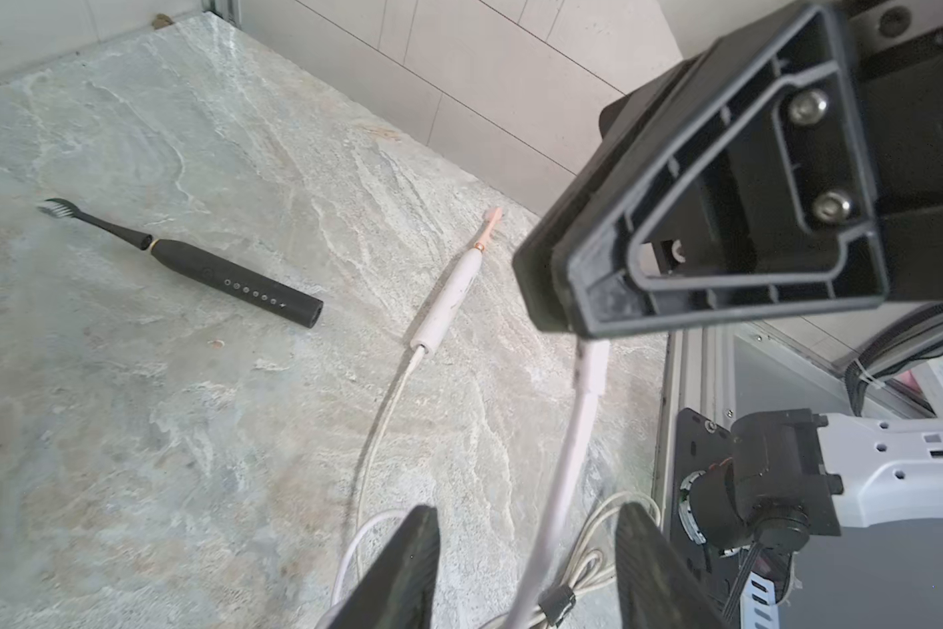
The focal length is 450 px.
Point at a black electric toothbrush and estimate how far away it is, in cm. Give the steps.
Position in the image: (233, 288)
Edge pixels: (46, 200), (319, 316)
Span in pixels = √((319 − 46)² + (316 − 200)²) = 297 px
Physical span ≈ 22.7 cm
Depth = focal length × physical span / span in pixels = 450 × 22.7 / 297 = 34.4 cm
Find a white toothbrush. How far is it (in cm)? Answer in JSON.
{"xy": [452, 301], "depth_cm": 43.0}
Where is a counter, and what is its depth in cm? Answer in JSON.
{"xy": [82, 468], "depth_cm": 27.6}
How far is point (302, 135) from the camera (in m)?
0.502
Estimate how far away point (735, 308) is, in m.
0.095
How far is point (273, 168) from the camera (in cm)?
46.1
